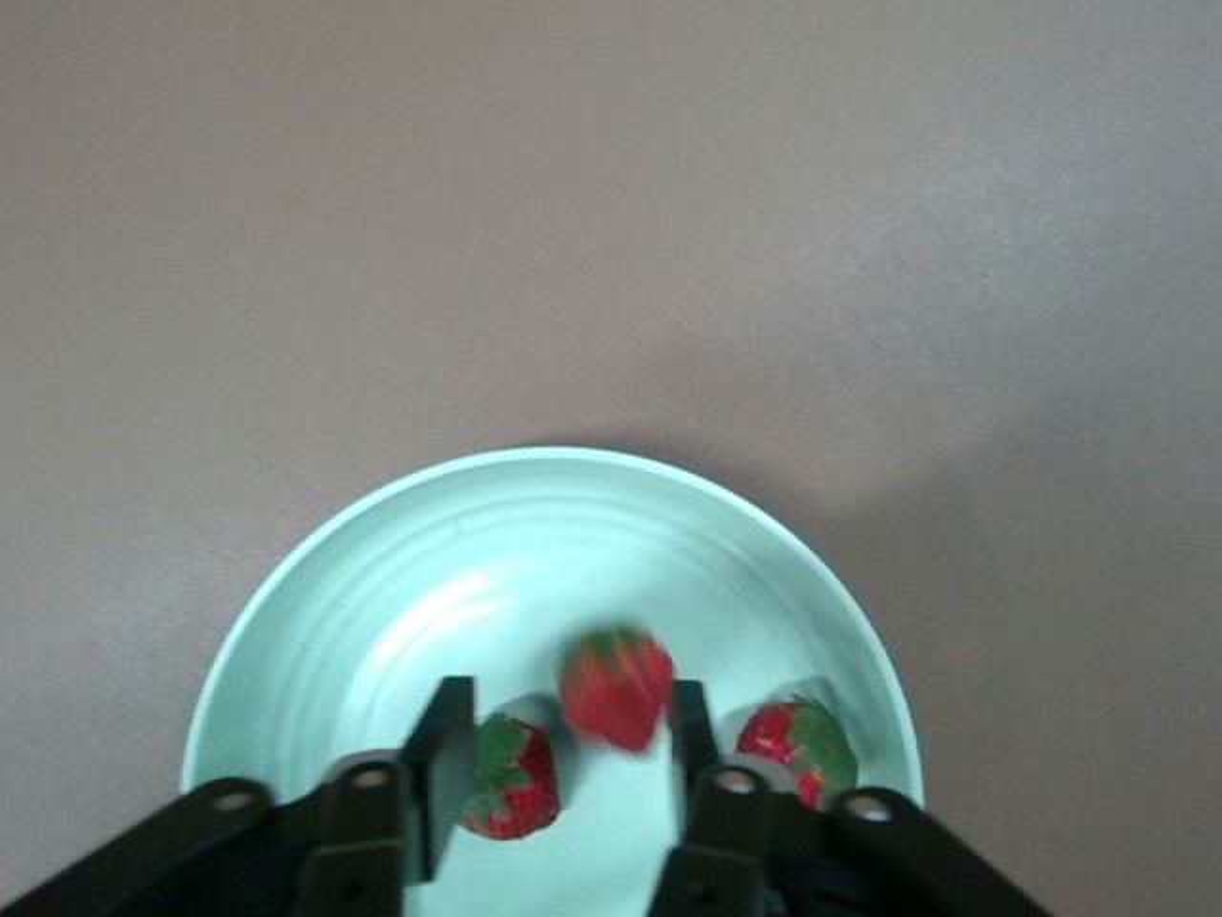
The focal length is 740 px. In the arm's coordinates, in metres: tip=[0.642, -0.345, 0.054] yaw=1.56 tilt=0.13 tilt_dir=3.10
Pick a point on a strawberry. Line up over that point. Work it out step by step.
Strawberry: pixel (516, 801)
Spot straight below the gripper: (578, 702)
Offset right in the image ≈ -0.016 m
Offset up in the image ≈ -0.023 m
Image right, in the arm's axes = (cos(yaw), sin(yaw)) = (cos(1.56), sin(1.56)) = (0.011, 1.000)
Image up, in the arm's axes = (-sin(yaw), cos(yaw)) = (-1.000, 0.011)
Move = offset right · image right + offset up · image up = -0.016 · (0.011, 1.000) + (-0.023) · (-1.000, 0.011) = (0.023, -0.016) m
New position = tip + move = (0.642, -0.345) + (0.023, -0.016) = (0.665, -0.361) m
Distance to move = √(0.023² + (-0.016)²) = 0.028 m
Lined up before moving (within 0.02 m)? 0.028 ≥ 0.02, so no
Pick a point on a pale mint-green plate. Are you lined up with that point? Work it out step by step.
Pale mint-green plate: pixel (478, 562)
Spot straight below the gripper: (578, 702)
Offset right in the image ≈ -0.029 m
Offset up in the image ≈ 0.037 m
Image right, in the arm's axes = (cos(yaw), sin(yaw)) = (cos(1.56), sin(1.56)) = (0.011, 1.000)
Image up, in the arm's axes = (-sin(yaw), cos(yaw)) = (-1.000, 0.011)
Move = offset right · image right + offset up · image up = -0.029 · (0.011, 1.000) + 0.037 · (-1.000, 0.011) = (-0.037, -0.029) m
New position = tip + move = (0.642, -0.345) + (-0.037, -0.029) = (0.605, -0.374) m
Distance to move = √((-0.037)² + (-0.029)²) = 0.047 m
Lined up (within 0.02 m)? 0.047 ≥ 0.02, so no
